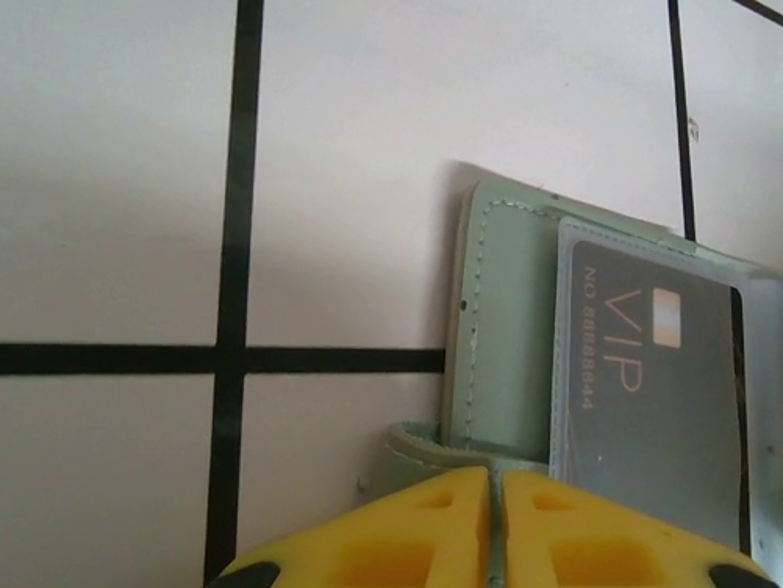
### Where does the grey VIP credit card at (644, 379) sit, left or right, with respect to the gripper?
right

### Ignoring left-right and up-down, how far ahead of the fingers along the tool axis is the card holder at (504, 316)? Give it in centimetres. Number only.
2.1

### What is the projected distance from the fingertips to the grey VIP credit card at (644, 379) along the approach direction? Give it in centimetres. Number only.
2.6

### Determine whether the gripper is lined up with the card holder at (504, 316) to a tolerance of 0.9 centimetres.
Nope.

